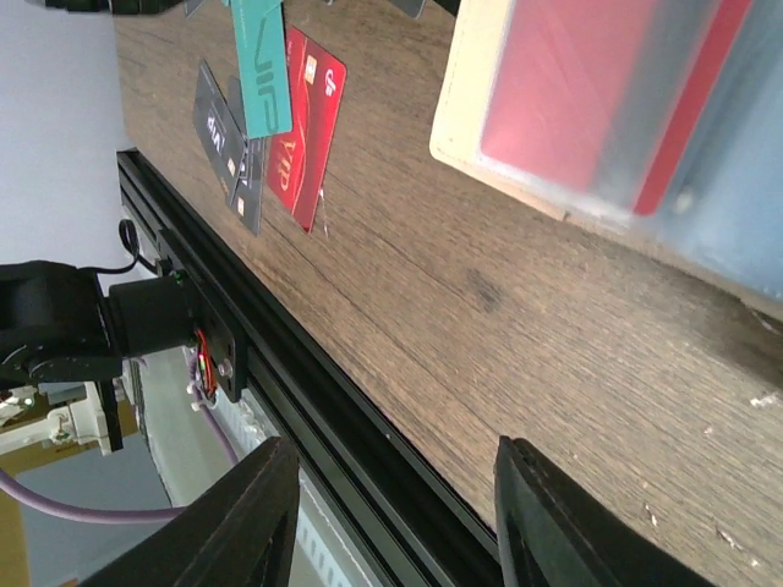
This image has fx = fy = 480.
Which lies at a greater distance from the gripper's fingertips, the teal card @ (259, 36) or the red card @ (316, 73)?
teal card
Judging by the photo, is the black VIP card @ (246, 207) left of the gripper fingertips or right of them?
left
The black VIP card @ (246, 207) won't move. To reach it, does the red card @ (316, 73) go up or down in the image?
down
